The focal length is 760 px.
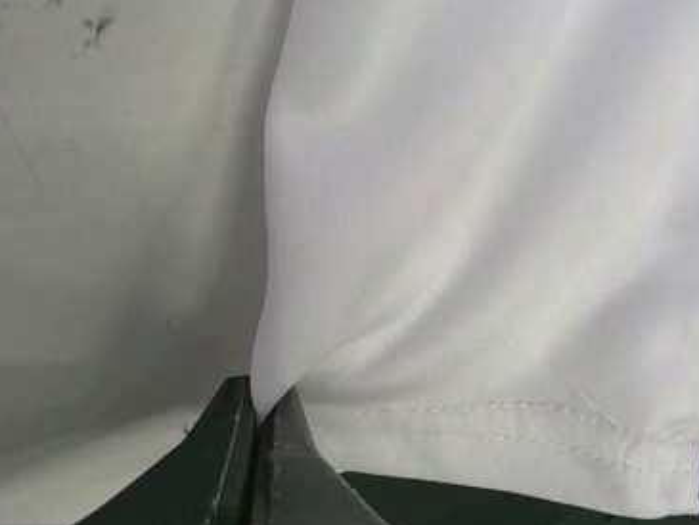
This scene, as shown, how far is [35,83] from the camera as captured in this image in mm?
104

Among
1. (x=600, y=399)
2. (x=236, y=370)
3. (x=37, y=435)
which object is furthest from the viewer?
(x=600, y=399)

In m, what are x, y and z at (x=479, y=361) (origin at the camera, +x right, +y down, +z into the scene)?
(0.031, 0.024, 0.181)

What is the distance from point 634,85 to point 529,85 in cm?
3.1

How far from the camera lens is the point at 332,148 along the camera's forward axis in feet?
0.426

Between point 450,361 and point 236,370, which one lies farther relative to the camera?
point 450,361

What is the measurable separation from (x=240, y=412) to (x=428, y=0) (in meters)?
0.074

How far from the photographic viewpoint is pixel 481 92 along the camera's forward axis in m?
0.146

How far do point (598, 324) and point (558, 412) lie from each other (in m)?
0.026

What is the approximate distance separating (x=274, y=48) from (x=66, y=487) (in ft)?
0.306

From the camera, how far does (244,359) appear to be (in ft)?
0.506

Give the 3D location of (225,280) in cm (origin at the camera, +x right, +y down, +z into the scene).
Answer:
(-2.4, 0.4, 14.1)

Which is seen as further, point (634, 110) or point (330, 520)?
point (634, 110)

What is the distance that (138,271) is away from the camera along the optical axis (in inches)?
5.07

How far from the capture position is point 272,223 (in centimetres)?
13.0

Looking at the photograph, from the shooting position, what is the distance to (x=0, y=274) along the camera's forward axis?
0.114m

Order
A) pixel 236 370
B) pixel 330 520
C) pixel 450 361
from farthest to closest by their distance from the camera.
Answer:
pixel 450 361 → pixel 236 370 → pixel 330 520

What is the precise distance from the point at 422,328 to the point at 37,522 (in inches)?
3.54

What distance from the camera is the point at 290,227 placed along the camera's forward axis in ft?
0.426

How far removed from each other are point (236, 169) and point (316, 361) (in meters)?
0.041

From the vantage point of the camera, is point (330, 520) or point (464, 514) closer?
point (330, 520)

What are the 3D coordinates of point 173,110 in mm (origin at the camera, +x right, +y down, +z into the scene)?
(-28, -24, 118)

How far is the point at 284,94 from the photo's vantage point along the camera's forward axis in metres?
0.123
